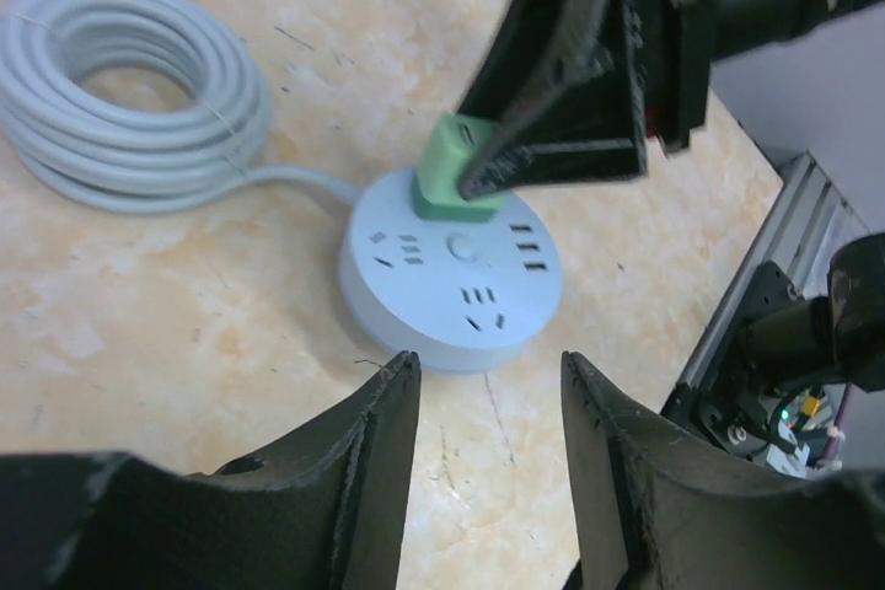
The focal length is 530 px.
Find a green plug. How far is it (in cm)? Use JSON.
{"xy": [460, 135], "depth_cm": 22.8}
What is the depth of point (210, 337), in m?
0.24
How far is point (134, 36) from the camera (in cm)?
24.3
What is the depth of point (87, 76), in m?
0.25
